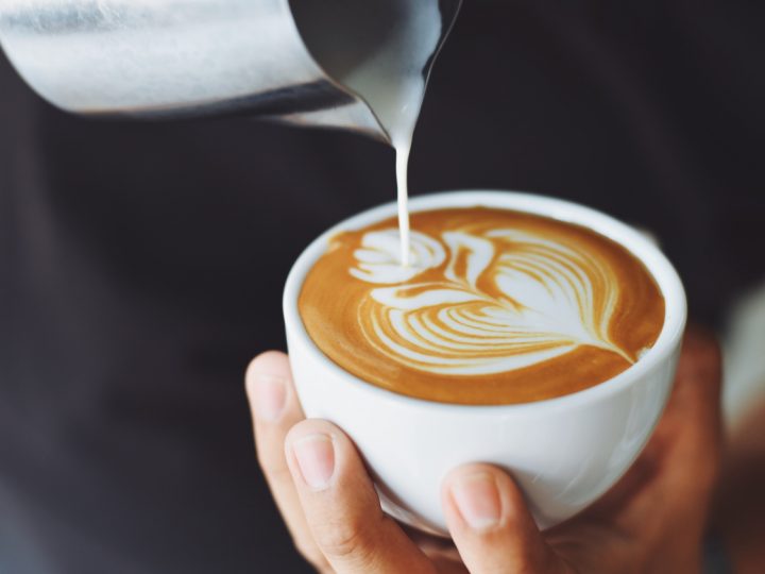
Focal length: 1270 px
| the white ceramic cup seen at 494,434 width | 9.3 cm. |
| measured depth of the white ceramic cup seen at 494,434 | 31.0 cm. |
